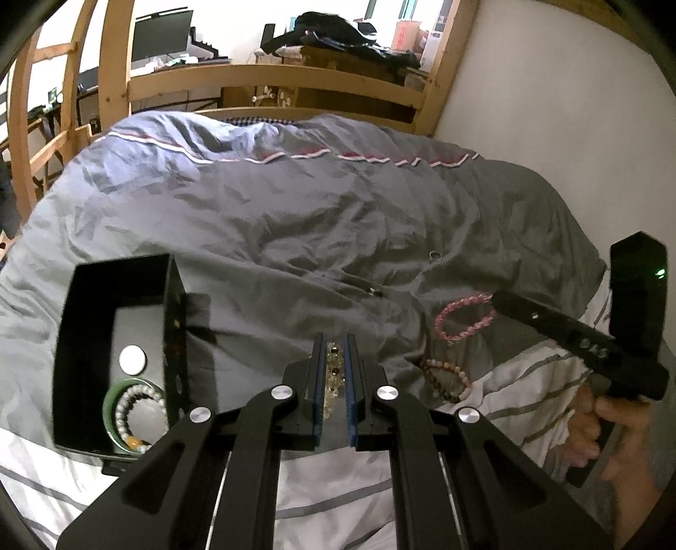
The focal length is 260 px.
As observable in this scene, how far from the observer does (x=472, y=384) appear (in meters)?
0.254

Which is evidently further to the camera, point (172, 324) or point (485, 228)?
point (485, 228)

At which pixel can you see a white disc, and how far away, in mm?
(133, 359), 188 mm

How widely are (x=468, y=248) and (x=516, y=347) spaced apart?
0.567 feet

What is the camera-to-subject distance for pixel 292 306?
0.875 ft

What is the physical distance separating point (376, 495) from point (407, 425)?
0.553 feet

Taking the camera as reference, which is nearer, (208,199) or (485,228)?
(208,199)

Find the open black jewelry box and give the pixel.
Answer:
(85,296)

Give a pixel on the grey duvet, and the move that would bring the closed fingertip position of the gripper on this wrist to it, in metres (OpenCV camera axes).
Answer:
[296, 220], offset (-0.053, -0.117, 0.215)

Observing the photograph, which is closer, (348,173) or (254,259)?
(254,259)

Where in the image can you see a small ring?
[434,254]

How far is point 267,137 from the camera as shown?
0.496m

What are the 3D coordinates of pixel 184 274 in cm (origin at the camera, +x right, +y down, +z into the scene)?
(-16.8, -0.8, 25.5)

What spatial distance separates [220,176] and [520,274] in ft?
1.835

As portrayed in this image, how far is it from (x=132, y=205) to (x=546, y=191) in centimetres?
88.9

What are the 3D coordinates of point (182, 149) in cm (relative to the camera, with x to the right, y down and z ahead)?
(-28.5, -24.5, 37.9)

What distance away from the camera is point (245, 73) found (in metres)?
0.525

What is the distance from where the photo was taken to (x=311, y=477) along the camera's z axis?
0.171 metres

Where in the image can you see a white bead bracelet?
(131, 405)

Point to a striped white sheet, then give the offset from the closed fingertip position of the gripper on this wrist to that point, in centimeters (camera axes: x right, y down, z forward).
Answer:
(330, 495), offset (-0.4, 14.1, 3.2)

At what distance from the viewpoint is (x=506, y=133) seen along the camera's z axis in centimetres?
62.9

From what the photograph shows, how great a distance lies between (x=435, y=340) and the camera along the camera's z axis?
0.934ft

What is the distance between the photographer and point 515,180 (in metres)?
0.526
